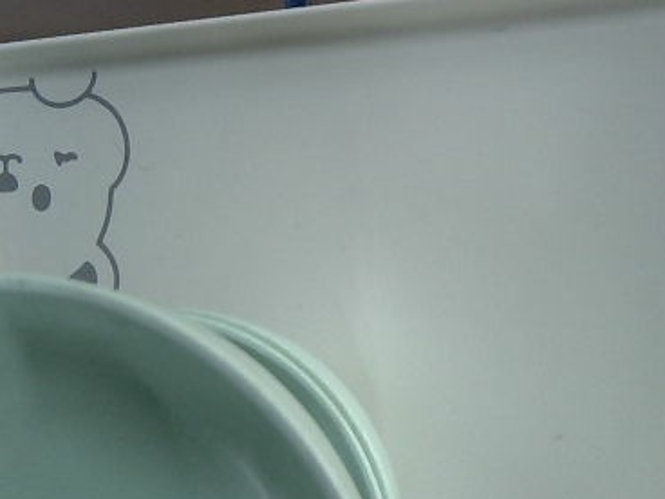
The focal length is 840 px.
> Is the surface at (26, 94) further back in the scene than the surface at (568, 362)? Return JSON.
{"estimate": true}
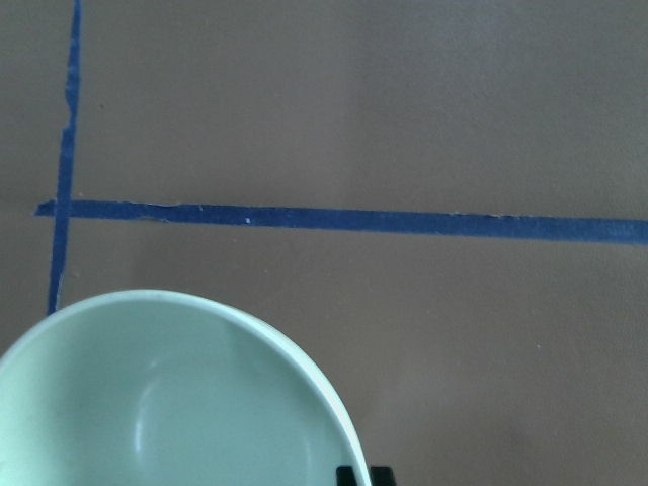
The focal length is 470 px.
> Is the surface at (628, 414) further back in the scene than the surface at (130, 119)? Return JSON.
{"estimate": false}
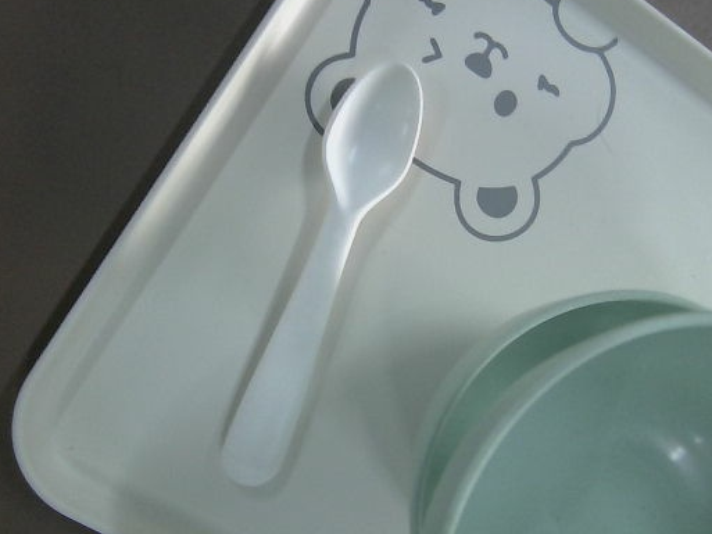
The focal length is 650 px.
> Is the surface at (698, 509) further back in the scene than the surface at (694, 222)? Return JSON.
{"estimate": false}
